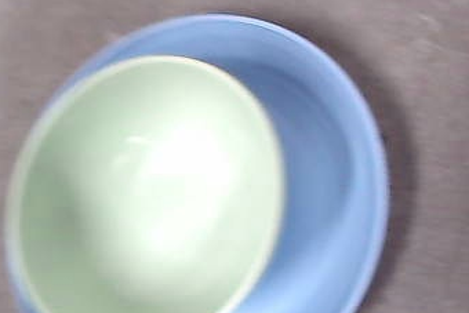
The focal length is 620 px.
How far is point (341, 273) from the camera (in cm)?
28.2
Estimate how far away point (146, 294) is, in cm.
32.3
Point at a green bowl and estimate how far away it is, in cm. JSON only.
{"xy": [145, 199], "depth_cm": 33.8}
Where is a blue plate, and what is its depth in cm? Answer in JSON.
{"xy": [308, 294], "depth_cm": 29.2}
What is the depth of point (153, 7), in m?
0.360
